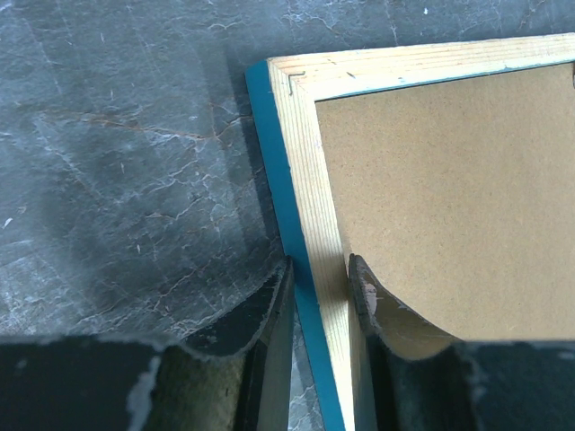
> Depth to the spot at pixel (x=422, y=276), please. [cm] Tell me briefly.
The camera is separated from the spot at pixel (x=422, y=276) by 17.6 centimeters.
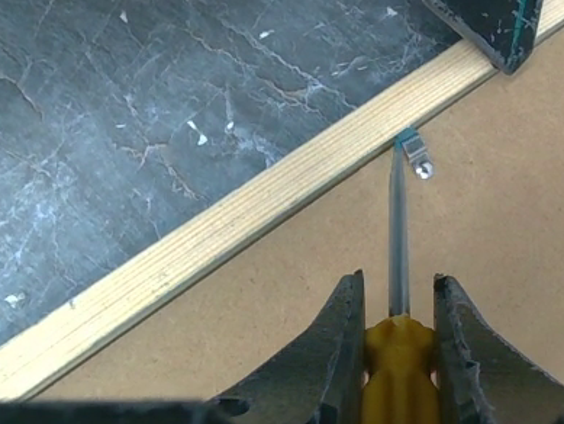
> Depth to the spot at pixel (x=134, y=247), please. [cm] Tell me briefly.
The camera is separated from the spot at pixel (x=134, y=247) by 21.3 centimeters.
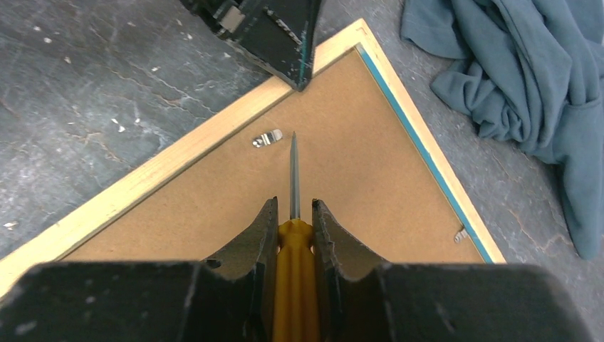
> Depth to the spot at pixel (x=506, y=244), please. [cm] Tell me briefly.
The camera is separated from the spot at pixel (x=506, y=244) by 32.5 centimeters.
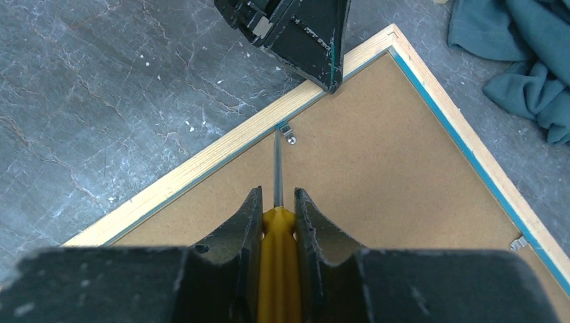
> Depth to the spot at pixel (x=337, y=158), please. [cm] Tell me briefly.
The camera is separated from the spot at pixel (x=337, y=158) by 22.3 centimeters.
